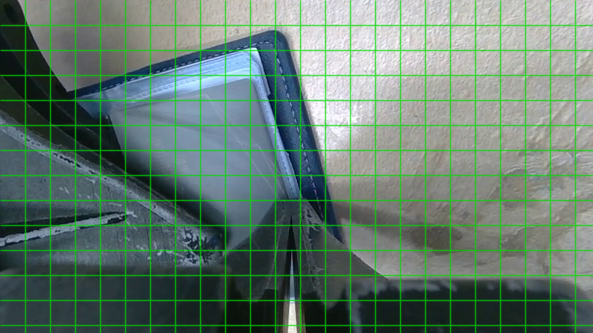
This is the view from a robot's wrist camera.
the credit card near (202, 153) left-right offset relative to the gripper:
3.2 centimeters to the left
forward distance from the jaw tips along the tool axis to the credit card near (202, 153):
1.9 centimeters
